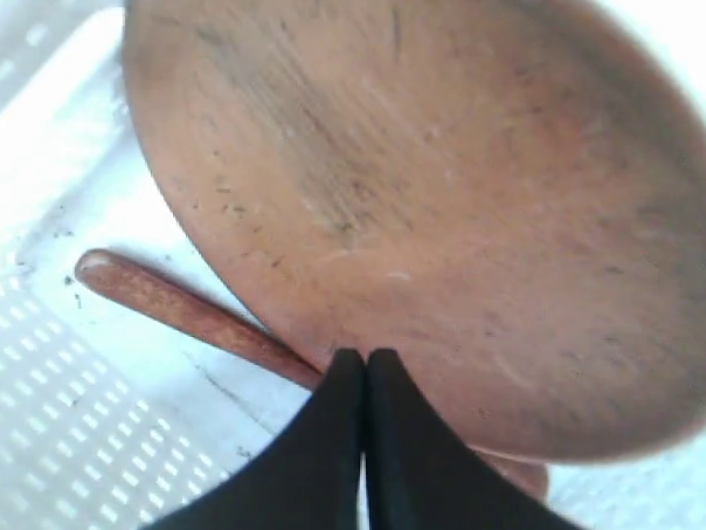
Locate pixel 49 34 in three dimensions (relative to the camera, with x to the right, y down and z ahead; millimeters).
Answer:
(-91, -69, 173)

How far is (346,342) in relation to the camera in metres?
0.17

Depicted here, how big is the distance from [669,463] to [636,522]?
0.03m

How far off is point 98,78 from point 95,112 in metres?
0.01

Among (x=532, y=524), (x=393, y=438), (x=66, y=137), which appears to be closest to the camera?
(x=532, y=524)

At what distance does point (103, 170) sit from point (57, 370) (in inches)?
2.77

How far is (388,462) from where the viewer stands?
0.08m

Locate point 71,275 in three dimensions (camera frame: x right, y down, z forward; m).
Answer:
(-0.093, 0.003, 0.191)

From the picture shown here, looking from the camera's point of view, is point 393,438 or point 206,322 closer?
point 393,438

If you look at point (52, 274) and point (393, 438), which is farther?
point (52, 274)

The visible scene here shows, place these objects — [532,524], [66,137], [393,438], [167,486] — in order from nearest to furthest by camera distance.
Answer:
[532,524]
[393,438]
[66,137]
[167,486]

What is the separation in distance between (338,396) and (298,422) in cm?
1.0

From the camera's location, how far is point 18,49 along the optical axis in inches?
6.82

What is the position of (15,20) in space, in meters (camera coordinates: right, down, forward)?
(-0.101, -0.073, 0.171)

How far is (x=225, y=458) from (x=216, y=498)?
153mm

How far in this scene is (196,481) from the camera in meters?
0.21

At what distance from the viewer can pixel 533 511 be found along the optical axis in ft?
0.21

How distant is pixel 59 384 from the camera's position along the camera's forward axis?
0.20 meters

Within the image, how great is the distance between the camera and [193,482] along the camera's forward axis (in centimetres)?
21.0

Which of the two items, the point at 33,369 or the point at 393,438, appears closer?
the point at 393,438

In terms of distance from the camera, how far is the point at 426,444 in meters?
0.08

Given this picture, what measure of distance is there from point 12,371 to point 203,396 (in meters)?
0.06

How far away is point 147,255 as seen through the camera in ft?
0.62
